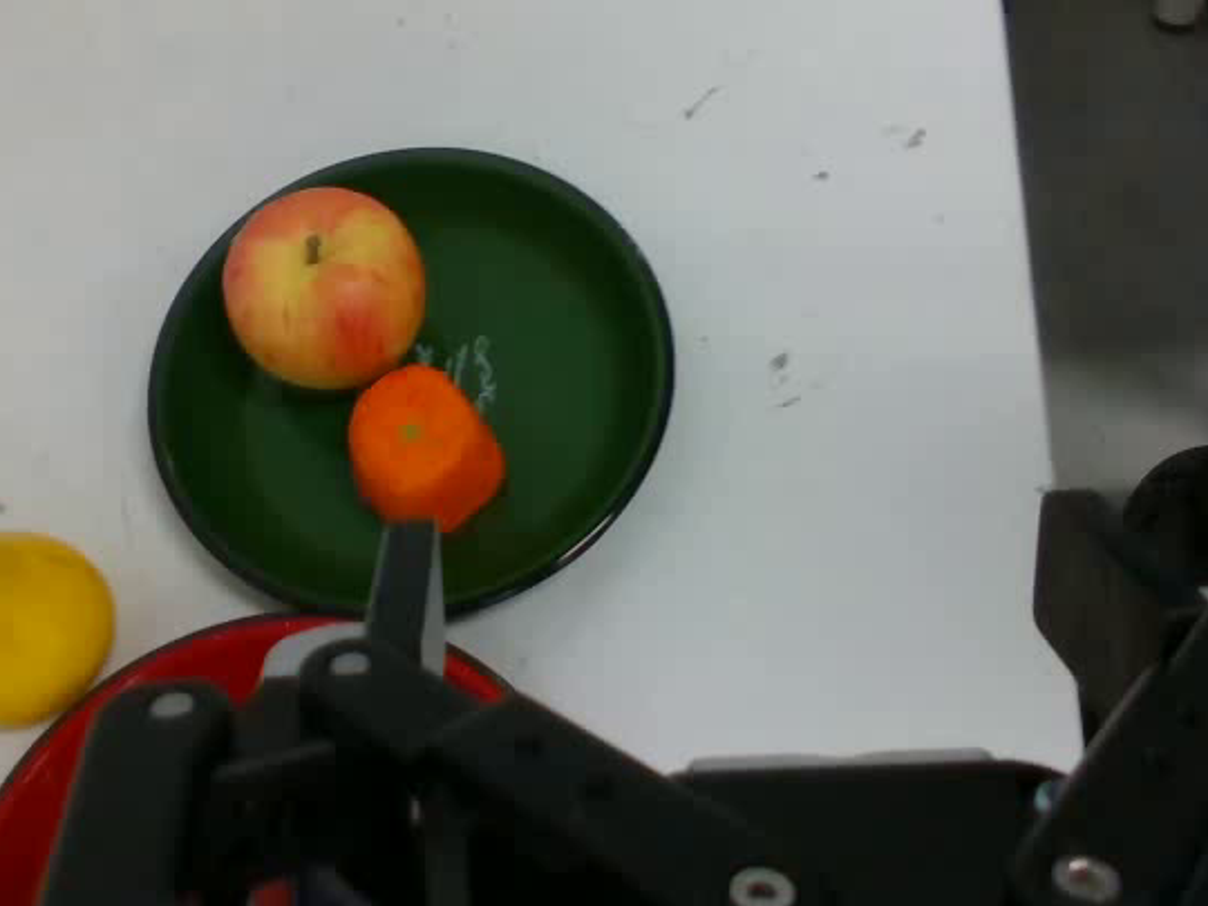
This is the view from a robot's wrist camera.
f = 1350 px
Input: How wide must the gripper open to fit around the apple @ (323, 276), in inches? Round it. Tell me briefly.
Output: The physical width of the apple @ (323, 276) comes out to 3 inches.
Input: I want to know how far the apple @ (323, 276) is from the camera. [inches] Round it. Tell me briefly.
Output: The range from the camera to the apple @ (323, 276) is 21 inches.
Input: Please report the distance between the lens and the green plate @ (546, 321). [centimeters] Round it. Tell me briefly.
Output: The green plate @ (546, 321) has a depth from the camera of 60 centimeters.
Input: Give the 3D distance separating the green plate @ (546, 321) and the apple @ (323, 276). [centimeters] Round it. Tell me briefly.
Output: The direct distance between the green plate @ (546, 321) and the apple @ (323, 276) works out to 11 centimeters.
